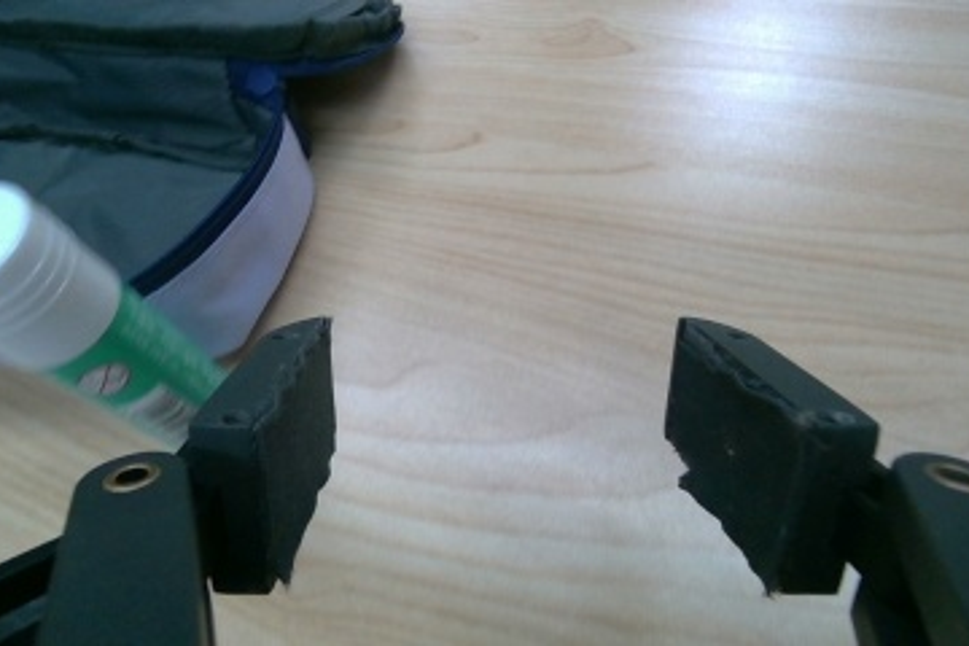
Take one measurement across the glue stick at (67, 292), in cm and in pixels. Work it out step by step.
Real size ≈ 2.5 cm
Edges: (27, 367), (90, 252)
Size in the image = √((90 - 27)² + (367 - 252)²) = 131 px
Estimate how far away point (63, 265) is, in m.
0.105
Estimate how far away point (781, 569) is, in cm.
7.3
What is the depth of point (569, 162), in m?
0.213
